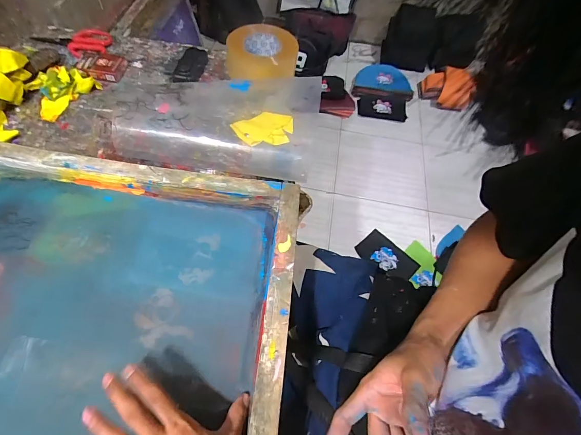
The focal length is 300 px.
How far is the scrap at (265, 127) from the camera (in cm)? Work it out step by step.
Edge pixels: (229, 126), (294, 125)
Real size ≈ 12.3 cm
Size in pixels = √((294 − 229)² + (126 − 125)²) = 65 px
Distance = focal length × real size / size in pixels = 300 × 12.3 / 65 = 56.8 cm
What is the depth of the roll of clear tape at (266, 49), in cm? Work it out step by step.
Edge pixels: (226, 51), (298, 51)
Real size ≈ 14.5 cm
Size in pixels = 298 − 226 = 72 px
Distance = focal length × real size / size in pixels = 300 × 14.5 / 72 = 60.4 cm
